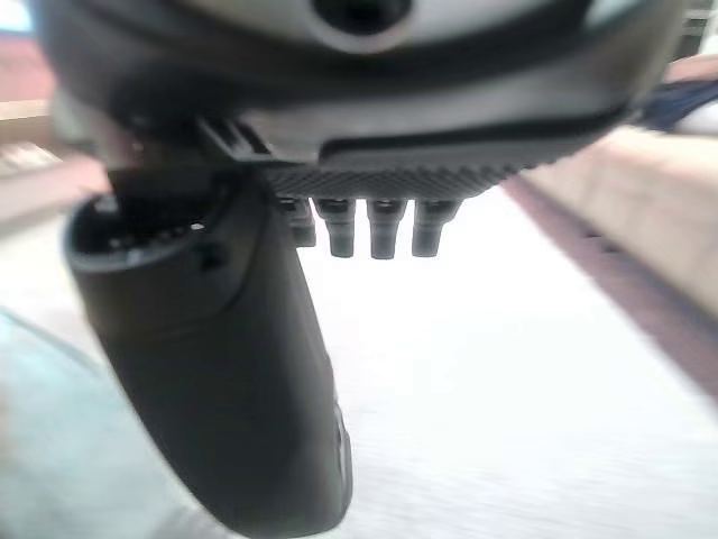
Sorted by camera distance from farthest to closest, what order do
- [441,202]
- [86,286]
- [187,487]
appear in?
[441,202], [187,487], [86,286]

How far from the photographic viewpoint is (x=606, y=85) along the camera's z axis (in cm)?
5.1

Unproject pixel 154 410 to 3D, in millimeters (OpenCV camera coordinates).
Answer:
(-36, 23, 60)

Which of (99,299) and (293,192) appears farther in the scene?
(293,192)

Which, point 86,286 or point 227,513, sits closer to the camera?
point 86,286

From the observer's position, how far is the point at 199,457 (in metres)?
0.066

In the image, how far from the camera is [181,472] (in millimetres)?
69

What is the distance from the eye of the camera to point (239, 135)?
0.166ft

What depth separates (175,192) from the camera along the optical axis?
0.052 m

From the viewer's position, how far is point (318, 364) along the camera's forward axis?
72 mm

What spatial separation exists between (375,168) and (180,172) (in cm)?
3.3

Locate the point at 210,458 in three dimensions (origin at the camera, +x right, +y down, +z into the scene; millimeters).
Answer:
(-29, 35, 67)

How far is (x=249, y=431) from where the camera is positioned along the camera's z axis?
6.6 cm

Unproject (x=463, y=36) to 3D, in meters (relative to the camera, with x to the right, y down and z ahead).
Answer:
(0.014, -0.032, 0.045)

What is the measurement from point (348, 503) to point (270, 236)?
0.319 ft

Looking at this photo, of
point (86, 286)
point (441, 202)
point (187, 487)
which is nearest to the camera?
point (86, 286)

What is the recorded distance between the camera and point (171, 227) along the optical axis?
52 millimetres

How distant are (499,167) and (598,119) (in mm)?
17

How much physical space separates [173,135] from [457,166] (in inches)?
1.91

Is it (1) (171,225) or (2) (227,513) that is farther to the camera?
(2) (227,513)

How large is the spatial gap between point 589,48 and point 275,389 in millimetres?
72

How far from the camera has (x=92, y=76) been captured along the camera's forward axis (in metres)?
0.045
